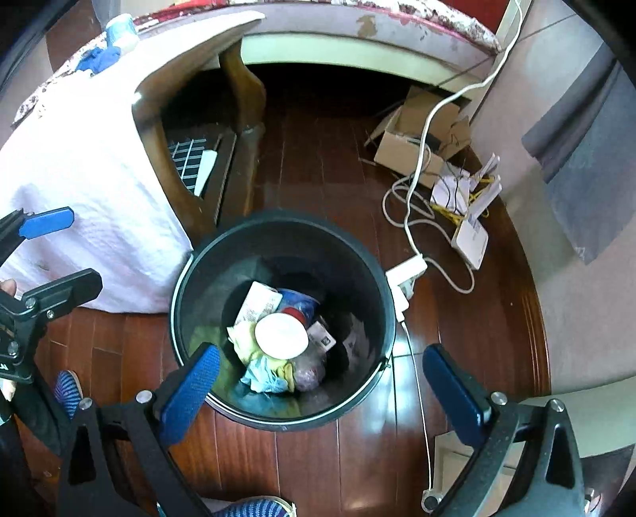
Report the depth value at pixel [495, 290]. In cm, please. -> about 55.7 centimeters
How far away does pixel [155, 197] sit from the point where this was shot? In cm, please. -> about 16.0 centimeters
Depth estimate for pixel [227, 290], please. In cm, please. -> about 36.4 centimeters
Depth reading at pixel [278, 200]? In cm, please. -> about 60.2 centimeters
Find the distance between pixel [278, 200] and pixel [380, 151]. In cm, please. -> about 33.4 centimeters
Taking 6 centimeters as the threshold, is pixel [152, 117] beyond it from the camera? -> yes
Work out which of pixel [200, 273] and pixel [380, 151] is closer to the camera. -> pixel [200, 273]
